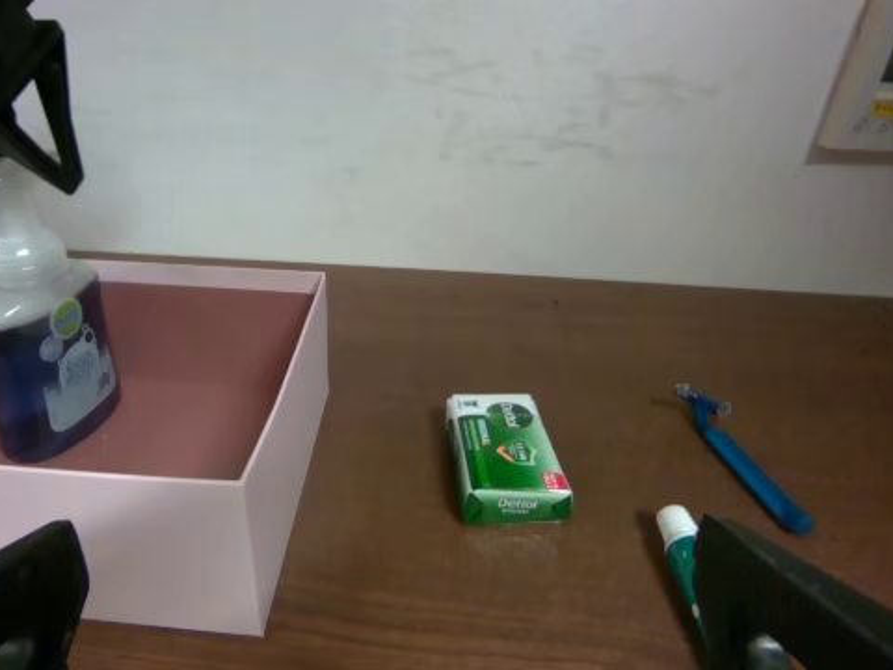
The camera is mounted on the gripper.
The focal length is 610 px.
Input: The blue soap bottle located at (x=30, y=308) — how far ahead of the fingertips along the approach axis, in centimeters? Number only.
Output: 22.3
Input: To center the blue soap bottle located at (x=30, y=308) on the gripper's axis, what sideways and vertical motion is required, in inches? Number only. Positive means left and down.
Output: (7.3, 1.9)
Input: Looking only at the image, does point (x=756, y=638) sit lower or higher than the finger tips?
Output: Lower.
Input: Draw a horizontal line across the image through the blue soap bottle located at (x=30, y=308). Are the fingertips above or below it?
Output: Below.
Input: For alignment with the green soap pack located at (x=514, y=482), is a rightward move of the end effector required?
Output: Yes.
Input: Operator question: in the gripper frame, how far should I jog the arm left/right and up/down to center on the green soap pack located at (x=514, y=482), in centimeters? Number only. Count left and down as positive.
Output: (-7.2, 13.1)
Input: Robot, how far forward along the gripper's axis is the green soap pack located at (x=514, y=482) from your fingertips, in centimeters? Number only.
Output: 18.3
